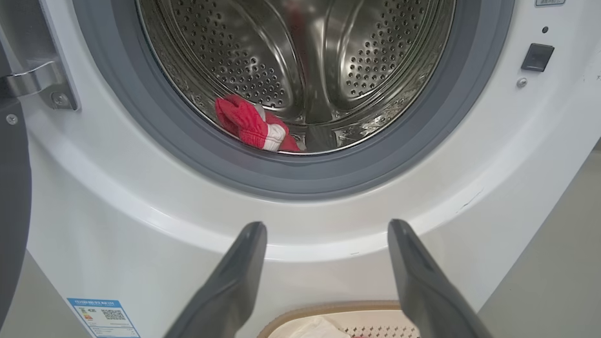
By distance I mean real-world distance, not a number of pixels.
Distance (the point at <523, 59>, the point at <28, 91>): 38.8cm
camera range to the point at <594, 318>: 52.5cm
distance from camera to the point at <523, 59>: 25.3cm
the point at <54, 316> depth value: 51.6cm
